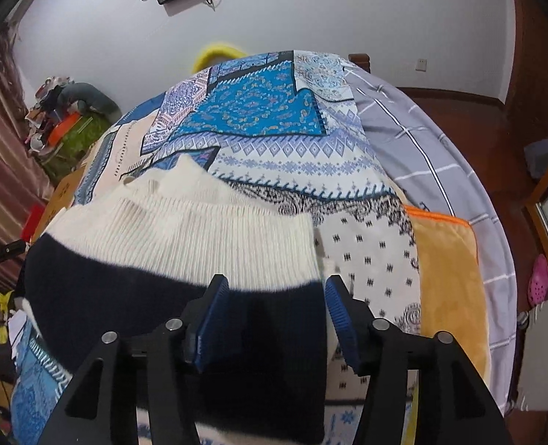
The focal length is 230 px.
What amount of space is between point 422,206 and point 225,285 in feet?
0.859

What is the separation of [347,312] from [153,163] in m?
0.328

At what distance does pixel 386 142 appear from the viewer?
11.80 inches

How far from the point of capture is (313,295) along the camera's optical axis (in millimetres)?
152

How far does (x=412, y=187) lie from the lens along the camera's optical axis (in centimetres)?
26.2

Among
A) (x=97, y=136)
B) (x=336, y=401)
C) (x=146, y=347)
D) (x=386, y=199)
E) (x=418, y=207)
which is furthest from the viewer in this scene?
(x=97, y=136)

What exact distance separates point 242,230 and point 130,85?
1648 mm

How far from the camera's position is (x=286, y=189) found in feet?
0.787

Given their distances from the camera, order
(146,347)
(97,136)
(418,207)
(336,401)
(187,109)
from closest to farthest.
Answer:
(146,347)
(336,401)
(418,207)
(187,109)
(97,136)

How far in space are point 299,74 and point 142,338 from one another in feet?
1.550

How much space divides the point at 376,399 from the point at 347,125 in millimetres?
344

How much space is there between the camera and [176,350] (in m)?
0.065

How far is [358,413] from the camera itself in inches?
5.28

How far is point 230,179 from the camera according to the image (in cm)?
23.7

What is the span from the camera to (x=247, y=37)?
37.82 inches

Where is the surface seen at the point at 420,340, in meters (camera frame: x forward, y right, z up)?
(0.065, 0.056, -0.045)

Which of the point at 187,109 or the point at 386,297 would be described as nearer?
the point at 386,297

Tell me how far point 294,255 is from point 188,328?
11.0cm

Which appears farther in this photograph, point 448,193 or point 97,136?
point 97,136

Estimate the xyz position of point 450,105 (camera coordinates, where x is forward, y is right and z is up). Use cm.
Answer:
(104.7, 120.2, 81.1)

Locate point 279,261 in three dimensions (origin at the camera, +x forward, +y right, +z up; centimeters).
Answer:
(17.0, 0.4, -3.0)

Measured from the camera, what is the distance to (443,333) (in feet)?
0.198

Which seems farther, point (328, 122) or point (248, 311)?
point (328, 122)
